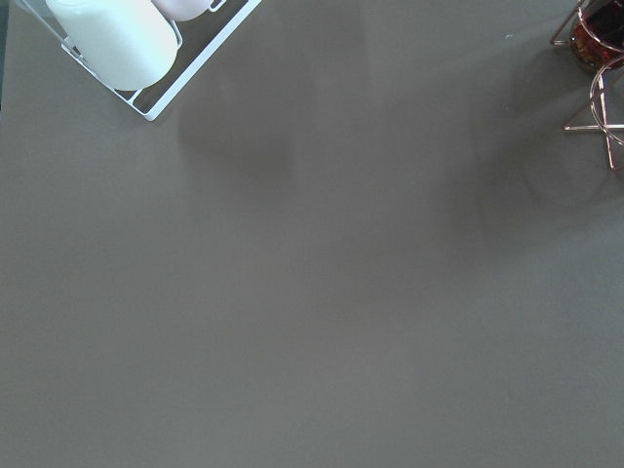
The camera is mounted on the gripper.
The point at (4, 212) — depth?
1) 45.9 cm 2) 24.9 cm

1) 45.9 cm

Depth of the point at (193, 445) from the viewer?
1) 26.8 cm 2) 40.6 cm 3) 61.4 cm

2) 40.6 cm

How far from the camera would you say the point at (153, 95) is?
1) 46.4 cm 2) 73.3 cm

1) 46.4 cm

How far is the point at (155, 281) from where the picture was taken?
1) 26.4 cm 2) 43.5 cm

2) 43.5 cm

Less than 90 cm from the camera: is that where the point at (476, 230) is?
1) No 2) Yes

2) Yes

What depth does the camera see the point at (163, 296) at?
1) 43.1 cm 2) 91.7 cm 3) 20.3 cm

1) 43.1 cm

